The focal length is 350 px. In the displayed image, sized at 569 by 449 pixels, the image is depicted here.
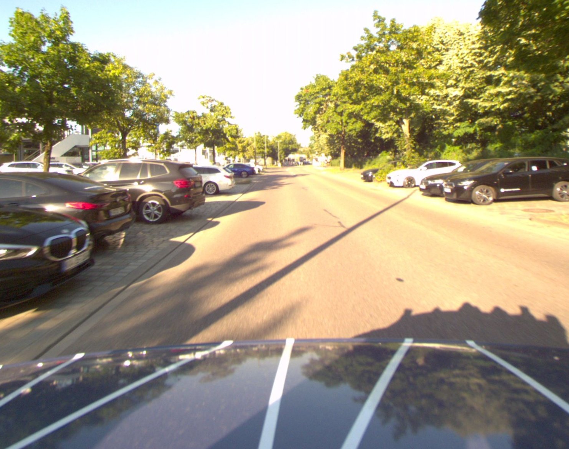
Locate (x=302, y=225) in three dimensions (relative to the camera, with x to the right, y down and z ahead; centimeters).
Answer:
(49, -1, 910)

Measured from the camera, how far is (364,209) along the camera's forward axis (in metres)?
11.9

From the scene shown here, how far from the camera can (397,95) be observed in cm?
2080

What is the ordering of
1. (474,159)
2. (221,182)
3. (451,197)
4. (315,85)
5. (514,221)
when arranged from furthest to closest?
(315,85) → (474,159) → (221,182) → (451,197) → (514,221)

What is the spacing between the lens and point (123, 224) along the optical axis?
6608 mm

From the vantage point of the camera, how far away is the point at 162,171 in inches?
351

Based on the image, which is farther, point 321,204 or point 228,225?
point 321,204

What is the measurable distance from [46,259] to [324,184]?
21285 mm

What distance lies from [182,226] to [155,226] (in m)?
0.68

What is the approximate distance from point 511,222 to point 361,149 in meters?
46.7

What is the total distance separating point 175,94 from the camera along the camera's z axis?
2263 centimetres

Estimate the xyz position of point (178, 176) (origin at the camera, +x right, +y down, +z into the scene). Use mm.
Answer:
(-2662, -1208, 8771)

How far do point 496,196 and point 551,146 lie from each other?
10.0 metres

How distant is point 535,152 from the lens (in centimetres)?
1820

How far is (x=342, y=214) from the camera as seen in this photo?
10.6 m

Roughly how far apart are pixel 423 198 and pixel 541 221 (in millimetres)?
6659

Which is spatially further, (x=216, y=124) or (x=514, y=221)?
(x=216, y=124)

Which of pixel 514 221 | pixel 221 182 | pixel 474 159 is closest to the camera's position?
pixel 514 221

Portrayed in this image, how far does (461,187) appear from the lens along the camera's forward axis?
1182cm

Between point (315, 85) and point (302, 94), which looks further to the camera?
point (302, 94)

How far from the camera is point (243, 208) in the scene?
42.4 feet

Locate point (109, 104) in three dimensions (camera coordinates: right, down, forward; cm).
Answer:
(-766, -525, 1483)

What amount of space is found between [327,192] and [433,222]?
890 cm
